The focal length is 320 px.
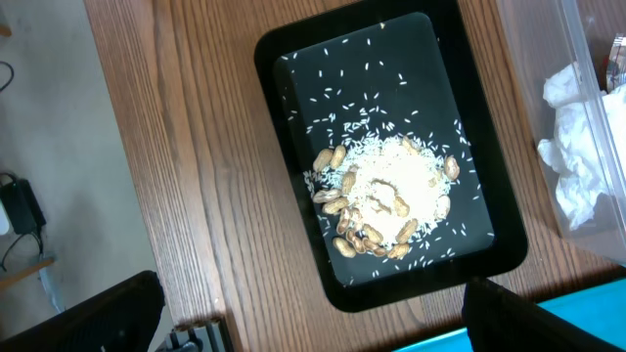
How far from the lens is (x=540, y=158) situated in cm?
31.3

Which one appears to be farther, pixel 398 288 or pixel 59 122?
pixel 59 122

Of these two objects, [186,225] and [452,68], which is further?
[186,225]

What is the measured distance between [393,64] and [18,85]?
1483mm

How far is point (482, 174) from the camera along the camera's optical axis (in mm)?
313

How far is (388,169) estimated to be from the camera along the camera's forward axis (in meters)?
0.316

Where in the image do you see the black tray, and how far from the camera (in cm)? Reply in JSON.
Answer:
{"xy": [285, 59], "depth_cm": 32.6}

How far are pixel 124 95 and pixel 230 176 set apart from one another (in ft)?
0.479

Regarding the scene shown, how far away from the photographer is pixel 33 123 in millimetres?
1179

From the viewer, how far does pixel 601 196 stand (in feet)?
0.819

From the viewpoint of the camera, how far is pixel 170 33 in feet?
1.099

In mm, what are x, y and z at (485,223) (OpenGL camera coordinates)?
(173, -47, -319)

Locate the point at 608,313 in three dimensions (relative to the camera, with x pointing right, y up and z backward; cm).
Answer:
(29.1, -13.5, -31.2)

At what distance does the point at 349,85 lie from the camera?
1.058 feet

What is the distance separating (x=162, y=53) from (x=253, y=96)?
0.110 metres

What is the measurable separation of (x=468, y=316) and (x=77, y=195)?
1.425 m

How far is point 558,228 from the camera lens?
12.41 inches

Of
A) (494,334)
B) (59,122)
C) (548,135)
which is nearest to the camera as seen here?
(494,334)
